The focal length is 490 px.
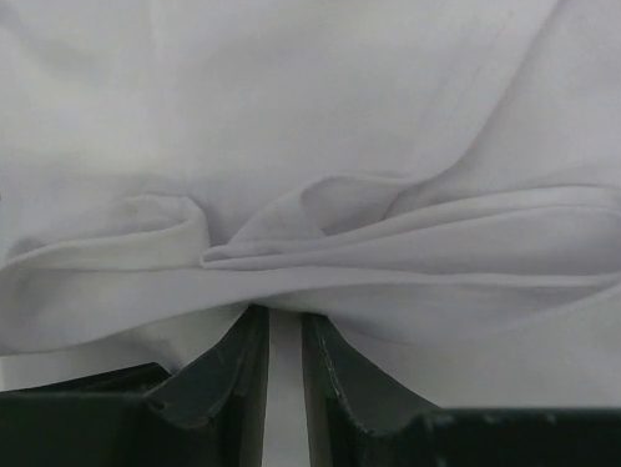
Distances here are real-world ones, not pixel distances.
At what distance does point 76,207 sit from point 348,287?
10.8 centimetres

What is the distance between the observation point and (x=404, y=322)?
0.145m

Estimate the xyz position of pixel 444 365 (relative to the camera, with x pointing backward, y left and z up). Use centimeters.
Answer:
(-15.8, -4.3, -4.3)

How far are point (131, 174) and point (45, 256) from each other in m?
0.045

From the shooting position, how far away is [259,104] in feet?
0.509

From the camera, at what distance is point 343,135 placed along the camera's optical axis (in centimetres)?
15.1

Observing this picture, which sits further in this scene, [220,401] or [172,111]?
[172,111]

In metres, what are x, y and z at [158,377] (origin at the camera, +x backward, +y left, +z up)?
(-0.161, 0.051, -0.048)

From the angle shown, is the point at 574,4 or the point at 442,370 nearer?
the point at 574,4

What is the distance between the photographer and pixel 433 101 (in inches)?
5.66

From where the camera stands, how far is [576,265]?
0.464 ft

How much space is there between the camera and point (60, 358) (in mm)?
201

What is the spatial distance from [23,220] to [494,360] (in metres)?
0.179

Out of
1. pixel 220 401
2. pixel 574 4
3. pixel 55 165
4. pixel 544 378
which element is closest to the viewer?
pixel 220 401

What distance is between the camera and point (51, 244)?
0.177 meters

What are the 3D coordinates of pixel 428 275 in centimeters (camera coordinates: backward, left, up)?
(-14.5, -3.4, -1.2)

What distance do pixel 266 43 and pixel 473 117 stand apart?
65 millimetres

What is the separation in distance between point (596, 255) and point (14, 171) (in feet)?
0.659

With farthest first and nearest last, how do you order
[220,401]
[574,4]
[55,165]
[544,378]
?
[55,165] → [544,378] → [574,4] → [220,401]

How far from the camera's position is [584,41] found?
0.440 ft

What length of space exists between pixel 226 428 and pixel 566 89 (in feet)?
0.428

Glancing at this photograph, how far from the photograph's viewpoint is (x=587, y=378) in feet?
0.492

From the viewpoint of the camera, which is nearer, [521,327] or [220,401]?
[220,401]
